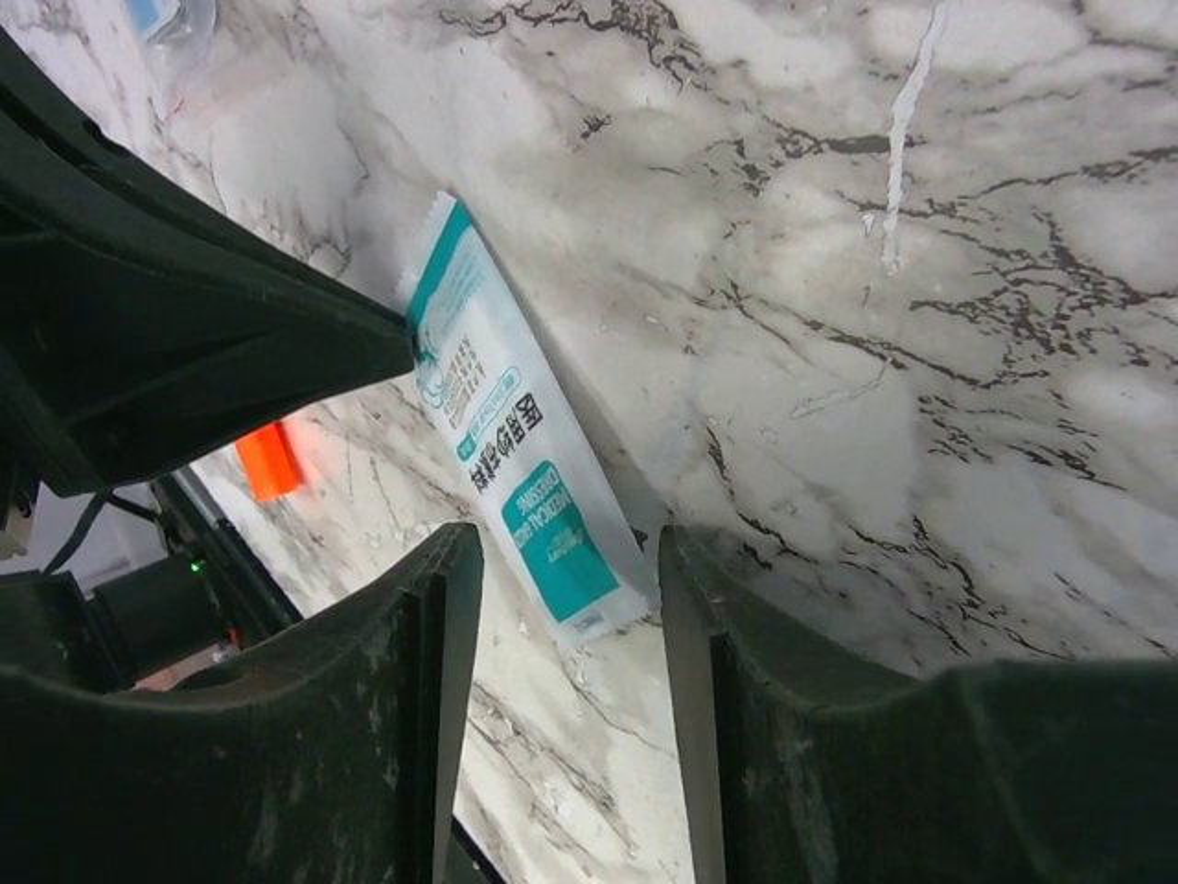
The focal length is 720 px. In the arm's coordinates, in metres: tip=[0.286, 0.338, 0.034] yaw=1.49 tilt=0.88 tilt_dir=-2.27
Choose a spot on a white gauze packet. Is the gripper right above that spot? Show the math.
White gauze packet: at (492, 396)
Where the gripper would land: (613, 518)
Offset right in the picture ~ -0.037 m
Offset up in the picture ~ 0.020 m
Picture right, in the arm's axes = (cos(yaw), sin(yaw)) = (cos(1.49), sin(1.49)) = (0.081, 0.997)
Picture up, in the arm's axes = (-sin(yaw), cos(yaw)) = (-0.997, 0.081)
Move = offset right * picture right + offset up * picture up = -0.037 * (0.081, 0.997) + 0.020 * (-0.997, 0.081) = (-0.023, -0.035) m
Goal = tip + move = (0.286, 0.338) + (-0.023, -0.035) = (0.263, 0.303) m
Distance to move = sqrt((-0.023)**2 + (-0.035)**2) = 0.042 m
Lined up (within 0.02 m)? 0.042 >= 0.02, so no
